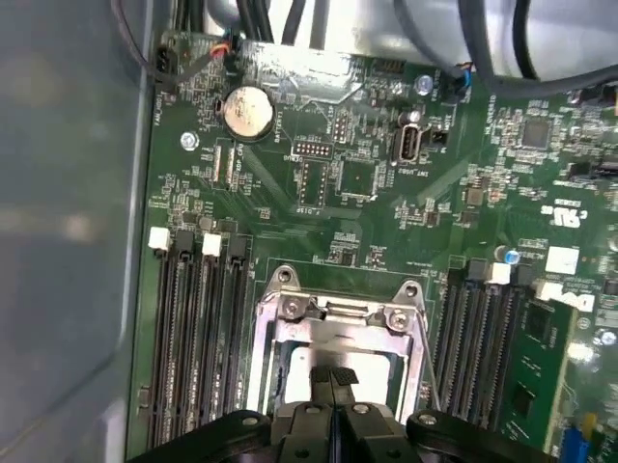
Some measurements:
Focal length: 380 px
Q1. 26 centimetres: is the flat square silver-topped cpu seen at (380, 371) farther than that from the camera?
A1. No.

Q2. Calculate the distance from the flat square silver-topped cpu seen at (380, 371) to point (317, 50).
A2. 14.1 centimetres.

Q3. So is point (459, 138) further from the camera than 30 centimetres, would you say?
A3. No.

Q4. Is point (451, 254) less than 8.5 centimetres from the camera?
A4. No.

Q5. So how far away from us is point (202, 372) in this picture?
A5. 17.2 centimetres.

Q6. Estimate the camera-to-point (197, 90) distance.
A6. 16.1 centimetres.

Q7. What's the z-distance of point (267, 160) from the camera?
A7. 16.5 centimetres.

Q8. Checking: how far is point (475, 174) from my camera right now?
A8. 16.8 centimetres.

